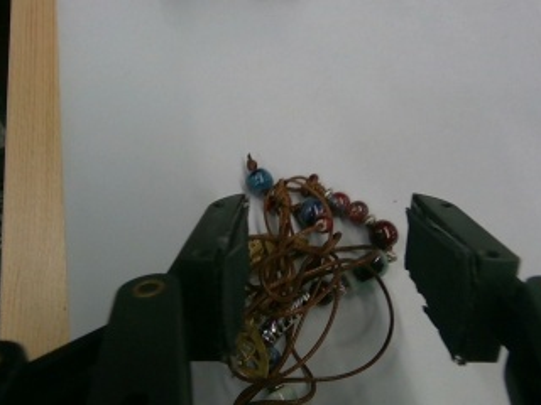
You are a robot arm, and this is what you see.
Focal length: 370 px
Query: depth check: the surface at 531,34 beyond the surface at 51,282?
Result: Yep
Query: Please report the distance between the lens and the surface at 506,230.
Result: Approx. 13.1 centimeters
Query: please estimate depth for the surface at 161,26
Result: Approx. 17.5 centimeters
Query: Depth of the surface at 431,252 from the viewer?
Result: Approx. 8.2 centimeters
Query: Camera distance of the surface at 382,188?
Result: Approx. 13.9 centimeters
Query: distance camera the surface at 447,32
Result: Approx. 17.1 centimeters
